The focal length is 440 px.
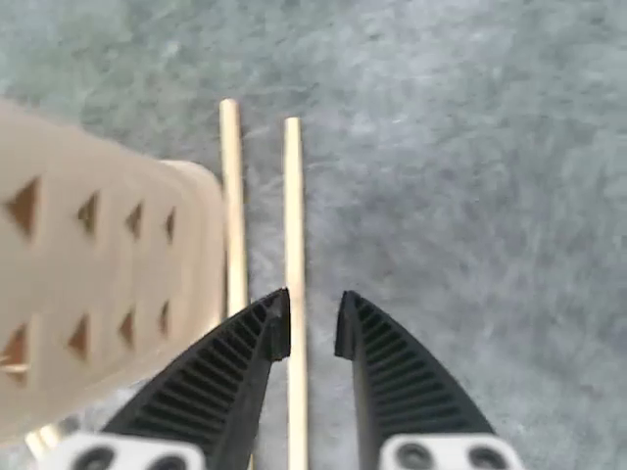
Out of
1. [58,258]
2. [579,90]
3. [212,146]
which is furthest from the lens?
[212,146]

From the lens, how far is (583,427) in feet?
0.416

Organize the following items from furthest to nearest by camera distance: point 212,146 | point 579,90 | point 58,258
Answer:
point 212,146, point 579,90, point 58,258

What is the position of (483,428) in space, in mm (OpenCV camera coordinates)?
(30, 36, 82)

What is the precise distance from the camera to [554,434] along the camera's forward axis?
0.129 meters

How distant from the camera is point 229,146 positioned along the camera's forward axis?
0.490 ft

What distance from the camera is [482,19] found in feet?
0.445

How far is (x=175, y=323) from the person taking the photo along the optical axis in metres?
0.129

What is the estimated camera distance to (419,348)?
4.06 inches

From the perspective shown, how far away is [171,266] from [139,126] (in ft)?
0.210

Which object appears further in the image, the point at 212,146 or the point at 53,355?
the point at 212,146

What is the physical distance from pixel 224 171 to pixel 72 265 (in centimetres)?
6.9

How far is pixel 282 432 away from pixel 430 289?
6.7 cm

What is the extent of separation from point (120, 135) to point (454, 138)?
0.116 meters

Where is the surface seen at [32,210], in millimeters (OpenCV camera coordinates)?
(-52, -5, 79)

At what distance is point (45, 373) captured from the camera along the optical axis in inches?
3.30

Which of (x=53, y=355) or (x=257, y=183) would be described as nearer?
(x=53, y=355)

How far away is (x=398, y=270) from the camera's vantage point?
0.454ft

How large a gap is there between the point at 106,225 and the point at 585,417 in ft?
0.451

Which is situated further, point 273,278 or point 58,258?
point 273,278

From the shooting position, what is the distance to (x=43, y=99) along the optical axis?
16.9 cm

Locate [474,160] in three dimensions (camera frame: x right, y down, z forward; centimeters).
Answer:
(4.6, -2.3, 13.5)
